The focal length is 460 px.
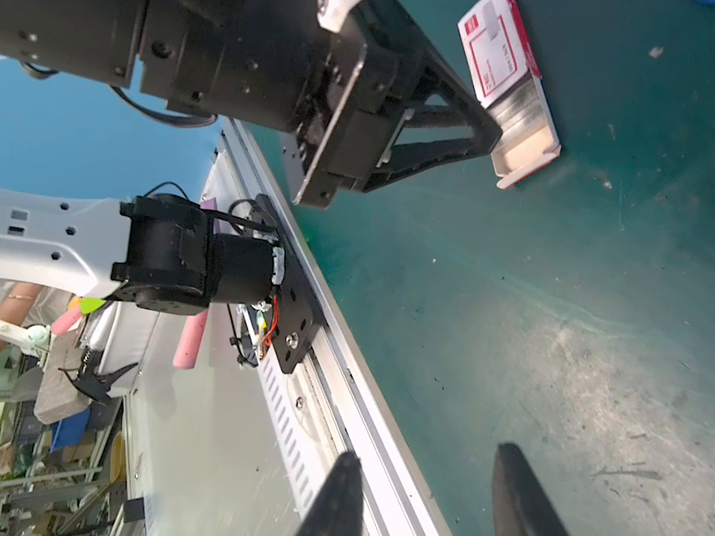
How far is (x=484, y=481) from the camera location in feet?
0.850

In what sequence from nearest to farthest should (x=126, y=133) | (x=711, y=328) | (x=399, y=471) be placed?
(x=711, y=328) < (x=399, y=471) < (x=126, y=133)

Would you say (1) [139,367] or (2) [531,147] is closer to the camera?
(2) [531,147]

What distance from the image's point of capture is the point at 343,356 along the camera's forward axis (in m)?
0.384

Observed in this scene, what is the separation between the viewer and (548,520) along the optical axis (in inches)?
2.89

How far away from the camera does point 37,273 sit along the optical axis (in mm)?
331

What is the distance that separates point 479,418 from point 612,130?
16.4cm

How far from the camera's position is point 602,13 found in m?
0.216

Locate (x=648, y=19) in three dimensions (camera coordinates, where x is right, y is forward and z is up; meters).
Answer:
(0.144, 0.196, 0.114)

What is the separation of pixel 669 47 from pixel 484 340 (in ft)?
0.563

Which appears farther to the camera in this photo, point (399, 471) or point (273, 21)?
point (399, 471)

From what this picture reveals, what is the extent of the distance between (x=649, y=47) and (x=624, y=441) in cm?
17.3

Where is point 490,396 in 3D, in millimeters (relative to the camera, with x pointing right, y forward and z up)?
(77, 260, -66)

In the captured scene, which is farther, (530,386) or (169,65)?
(530,386)

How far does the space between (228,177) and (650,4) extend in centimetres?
57.2

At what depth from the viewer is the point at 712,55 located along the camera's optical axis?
0.173m

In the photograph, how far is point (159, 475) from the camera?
0.728 meters

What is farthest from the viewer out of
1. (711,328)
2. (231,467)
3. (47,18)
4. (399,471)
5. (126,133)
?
(126,133)

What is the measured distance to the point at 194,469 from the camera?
2.033 ft

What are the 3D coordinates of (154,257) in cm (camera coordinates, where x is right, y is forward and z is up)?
(-15.1, 37.5, 1.1)

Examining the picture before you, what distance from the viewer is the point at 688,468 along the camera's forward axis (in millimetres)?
176

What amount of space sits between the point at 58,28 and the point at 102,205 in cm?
24.7

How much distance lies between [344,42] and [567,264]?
15.5 centimetres
